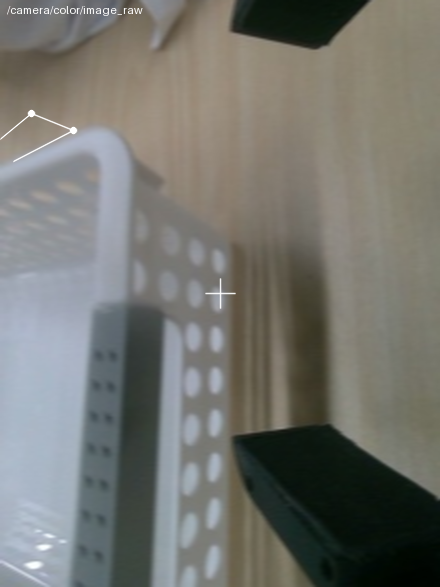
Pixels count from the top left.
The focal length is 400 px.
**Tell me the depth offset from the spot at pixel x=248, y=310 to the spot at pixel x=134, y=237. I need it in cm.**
-6.4 centimetres

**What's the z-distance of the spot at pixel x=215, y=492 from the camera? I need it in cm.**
13.3 centimetres

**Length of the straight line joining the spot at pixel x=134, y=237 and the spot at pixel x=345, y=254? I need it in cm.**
7.9 centimetres

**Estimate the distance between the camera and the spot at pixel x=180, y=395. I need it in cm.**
11.9 centimetres

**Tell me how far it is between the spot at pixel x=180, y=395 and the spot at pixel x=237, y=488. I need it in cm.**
5.2 centimetres

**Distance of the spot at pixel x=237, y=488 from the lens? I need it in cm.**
14.6 centimetres

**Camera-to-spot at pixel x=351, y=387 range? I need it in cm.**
13.0 centimetres

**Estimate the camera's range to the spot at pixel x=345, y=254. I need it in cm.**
13.8 centimetres

